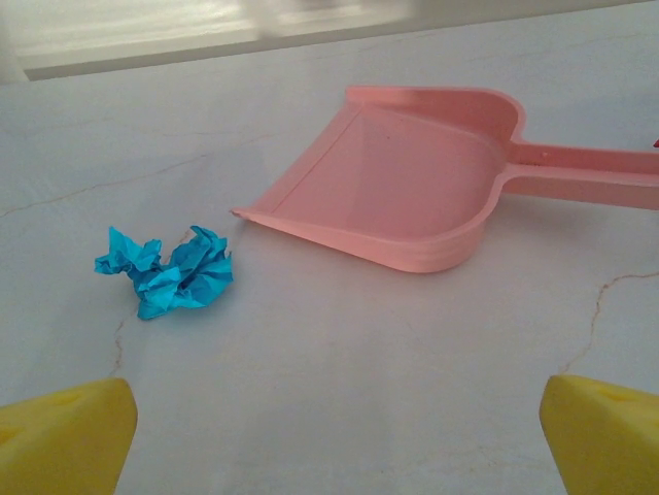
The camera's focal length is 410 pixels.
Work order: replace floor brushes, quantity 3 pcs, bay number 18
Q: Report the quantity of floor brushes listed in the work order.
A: 3 pcs
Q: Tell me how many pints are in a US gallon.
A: There are 8 US pints in a US gallon.
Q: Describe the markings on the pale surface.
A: It has thin, irregular brownish vein-like lines running across it.
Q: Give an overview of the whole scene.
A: A pink dustpan rests on a pale, veined surface with its handle pointing right, and a crumpled blue piece of paper sits to the left of its open edge. Two yellow gripper fingers reach in from the bottom corners. A lighter strip with bright patches of light runs along the top.
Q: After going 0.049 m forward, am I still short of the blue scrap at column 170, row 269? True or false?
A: true
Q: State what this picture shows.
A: A crumpled piece of blue paper lies near a pink dustpan on a pale surface, with yellow gripper fingers at the bottom corners.
